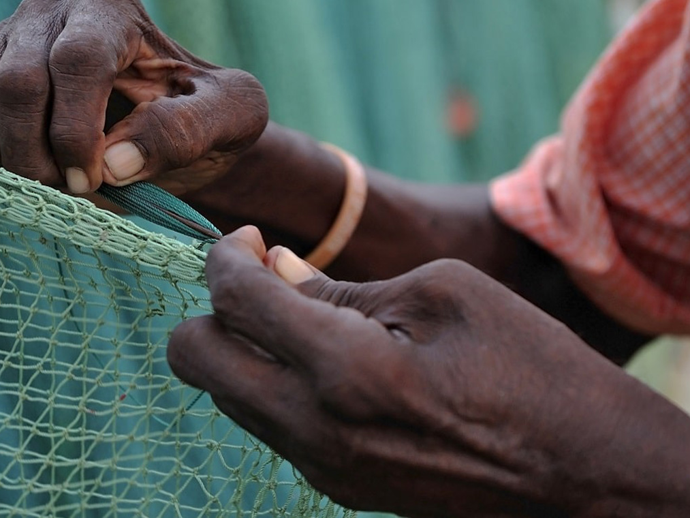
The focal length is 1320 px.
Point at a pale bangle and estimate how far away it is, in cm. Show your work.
Position in the image: (345, 211)
Opposite edges: (322, 268), (356, 159)
Size in the image = sqrt((356 - 322)**2 + (268 - 159)**2) = 114 px
Actual size ~ 5.5 cm
Distance from the camera = focal length * actual size / size in the image = 1320 * 5.5 / 114 = 63.7 cm
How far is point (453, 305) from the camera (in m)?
0.402
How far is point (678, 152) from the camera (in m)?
0.637
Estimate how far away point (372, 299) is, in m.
0.408
